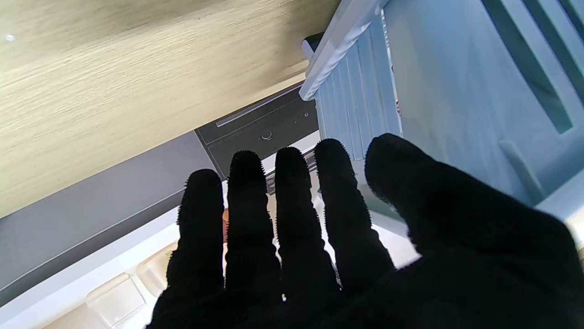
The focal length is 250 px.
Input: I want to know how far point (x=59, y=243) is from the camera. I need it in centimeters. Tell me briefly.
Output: Point (x=59, y=243) has a depth from the camera of 44.4 centimeters.
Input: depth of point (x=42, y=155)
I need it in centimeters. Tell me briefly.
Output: Point (x=42, y=155) lies at roughly 26.4 centimeters from the camera.
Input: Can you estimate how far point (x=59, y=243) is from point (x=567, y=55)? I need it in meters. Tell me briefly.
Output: In the real scene, point (x=567, y=55) and point (x=59, y=243) are separated by 0.678 meters, point to point.
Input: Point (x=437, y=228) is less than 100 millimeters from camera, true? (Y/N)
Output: Y.
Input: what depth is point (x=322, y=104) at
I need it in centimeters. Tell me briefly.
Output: The distance between the lens and point (x=322, y=104) is 32.1 centimeters.
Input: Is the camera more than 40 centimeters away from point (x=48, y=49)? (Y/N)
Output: N.
